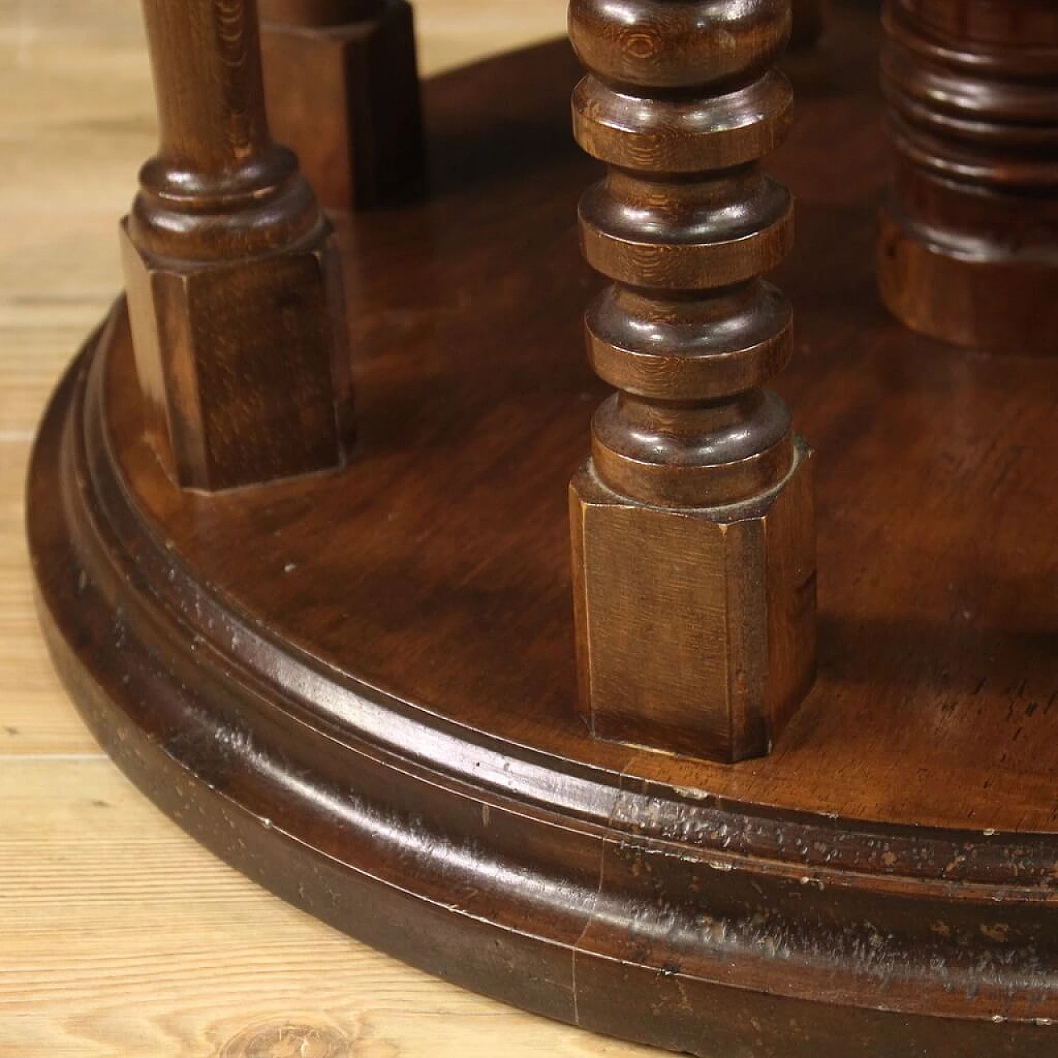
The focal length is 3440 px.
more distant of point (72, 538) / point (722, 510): point (72, 538)
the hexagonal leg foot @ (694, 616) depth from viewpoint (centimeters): 71
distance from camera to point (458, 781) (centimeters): 74
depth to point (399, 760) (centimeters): 75
